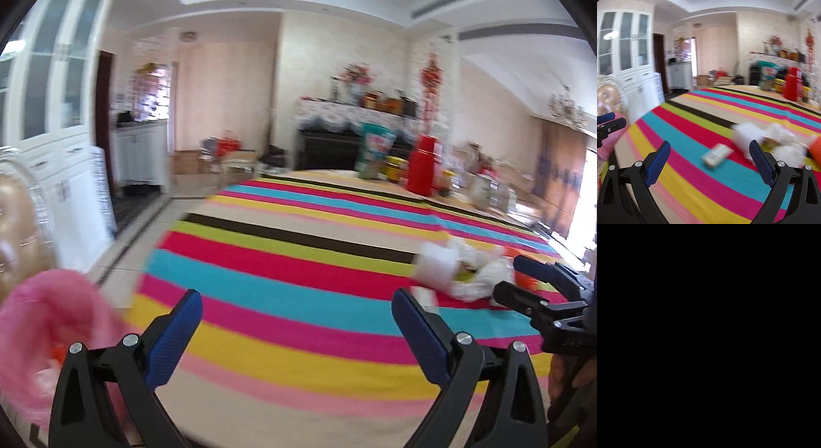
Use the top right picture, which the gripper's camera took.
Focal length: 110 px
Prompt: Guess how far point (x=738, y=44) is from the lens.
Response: 225cm

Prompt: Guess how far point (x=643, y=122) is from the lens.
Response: 40cm

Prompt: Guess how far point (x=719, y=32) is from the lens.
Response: 325cm

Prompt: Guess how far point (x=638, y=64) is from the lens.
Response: 141cm

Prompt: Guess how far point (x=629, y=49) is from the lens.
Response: 113cm

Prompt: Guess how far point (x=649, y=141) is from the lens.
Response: 29cm

